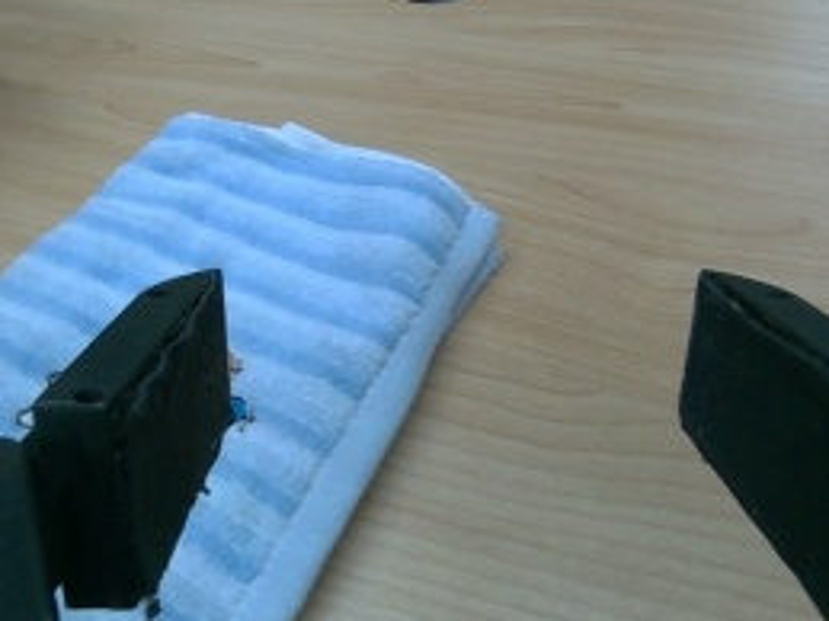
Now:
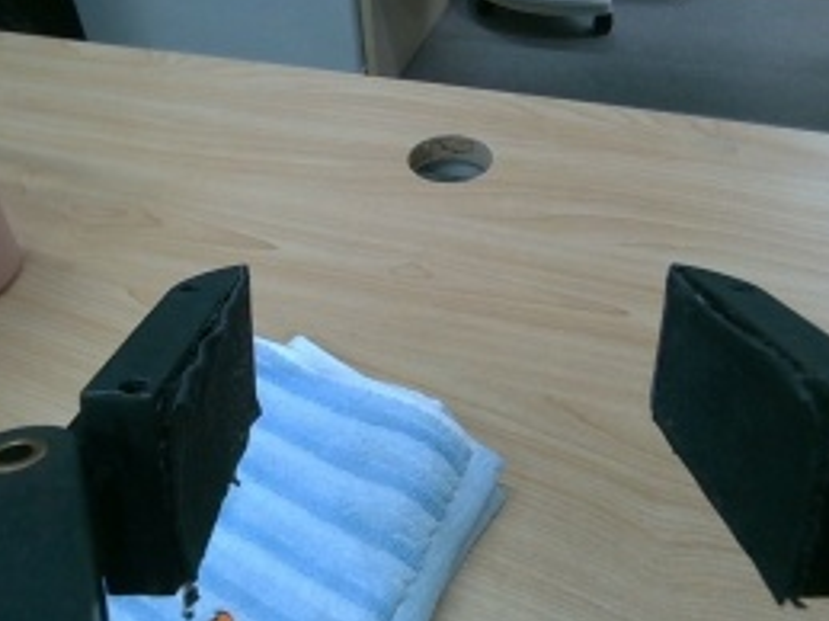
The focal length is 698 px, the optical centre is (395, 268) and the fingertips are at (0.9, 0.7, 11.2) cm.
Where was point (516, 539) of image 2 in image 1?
[516, 293]
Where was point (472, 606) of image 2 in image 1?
[474, 349]
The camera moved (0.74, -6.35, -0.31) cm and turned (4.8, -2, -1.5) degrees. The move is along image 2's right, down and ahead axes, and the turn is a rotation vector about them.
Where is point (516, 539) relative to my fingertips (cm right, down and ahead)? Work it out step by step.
Same point in image 1: (516, 293)
Lens distortion: small
With the camera's turn undone = (516, 293) rotated by (-4.8, 2, 1.5) degrees = (541, 356)
Shift in y = 356 − 539 = -183 px
Pixels from centre = 356 − 268 = 88 px
Depth = (focal length × move down − pixels from centre × move ahead) / shift = (698 × (-6.35) − 88 × (-0.31)) / (-183) = (-4432.3 − (-27.28)) / (-183) = -4405.02 / (-183) = 24.1 cm
Right of the camera = (x − centre x) × depth / focal length = (516 − 395) × 24.1 / 698 = 4.2 cm
Down from the camera = (y − centre y) × depth / focal length = (539 − 268) × 24.1 / 698 = 9.4 cm
From the fingertips = (right, down, depth) − fingertips = (4.2, 9.4, 24.1) − (0.9, 0.7, 11.2) = (3.3, 8.7, 12.9) cm
If I closed now, would that point be between the fingertips? no
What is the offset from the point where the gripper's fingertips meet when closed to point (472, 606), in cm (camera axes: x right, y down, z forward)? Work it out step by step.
Same point in image 1: (474, 349)
Lens distortion: small
With the camera's turn undone = (474, 349) rotated by (-4.8, 2, 1.5) degrees = (497, 412)
Shift in y = 412 − 606 = -194 px
Pixels from centre = 412 − 268 = 144 px
Depth = (focal length × move down − pixels from centre × move ahead) / shift = (698 × (-6.35) − 144 × (-0.31)) / (-194) = (-4432.3 − (-44.64)) / (-194) = -4387.66 / (-194) = 22.6 cm
Right of the camera = (x − centre x) × depth / focal length = (472 − 395) × 22.6 / 698 = 2.5 cm
Down from the camera = (y − centre y) × depth / focal length = (606 − 268) × 22.6 / 698 = 10.9 cm
From the fingertips = (right, down, depth) − fingertips = (2.5, 10.9, 22.6) − (0.9, 0.7, 11.2) = (1.6, 10.2, 11.4) cm
If I closed now, would that point be between the fingertips? no
